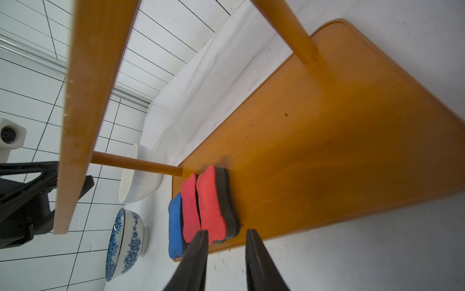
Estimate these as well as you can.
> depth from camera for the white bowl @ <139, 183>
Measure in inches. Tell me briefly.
It's 12 inches away.
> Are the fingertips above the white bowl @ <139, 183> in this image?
No.
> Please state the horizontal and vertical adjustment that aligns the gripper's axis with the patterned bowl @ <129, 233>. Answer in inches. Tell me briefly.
It's 7 inches to the left and 7 inches down.
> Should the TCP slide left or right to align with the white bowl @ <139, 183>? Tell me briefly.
The white bowl @ <139, 183>? left.
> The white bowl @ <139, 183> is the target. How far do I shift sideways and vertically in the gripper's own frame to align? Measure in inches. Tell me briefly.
It's 7 inches to the left and 5 inches down.
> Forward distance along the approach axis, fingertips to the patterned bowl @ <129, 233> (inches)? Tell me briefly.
The patterned bowl @ <129, 233> is 5 inches ahead.
